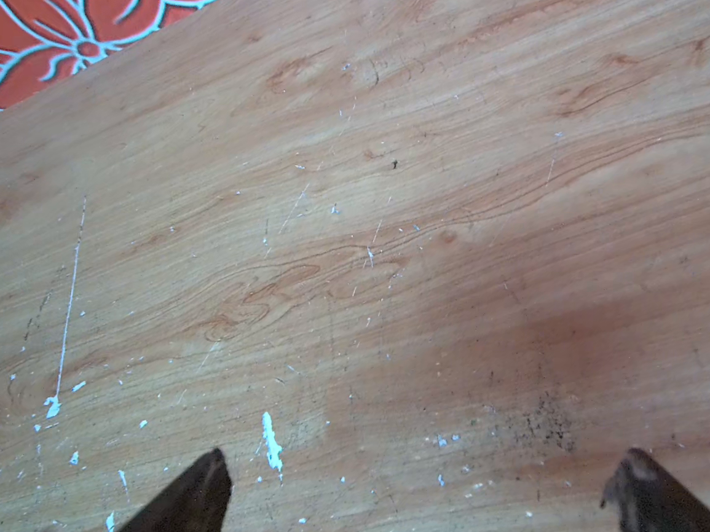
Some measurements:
[request] Estimate the camera's range to pixel [490, 453]. Report lengths in meters.
[reply] Approximately 0.177 metres.
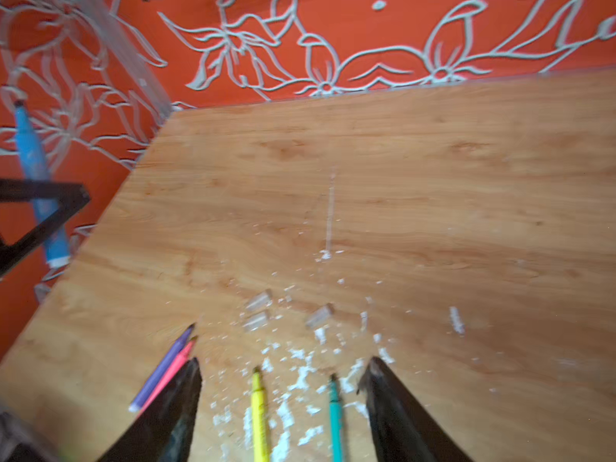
[request] Estimate the camera's range to pixel [551, 84]. Report lengths in meters.
[reply] Approximately 0.456 metres.
